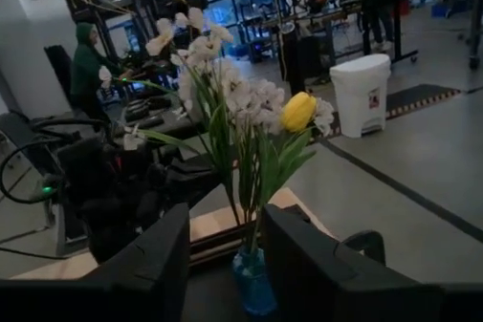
How far vertically does the small blue vase at [253, 282] sit from the gripper's forward line, in the gripper's own frame? (in m) Roughly is fine.
down by 0.26
From the jaws, how far left or right is the small blue vase at [253, 282]? (in m) Roughly is fine.
right by 0.07
Test item: indicate whether the yellow tulip at [297, 111] is located left or right of the gripper.
right
How much more forward travel do the fingers need to be level with the small blue vase at [253, 282]? (in m) Roughly is fine. Just the number.
0.26
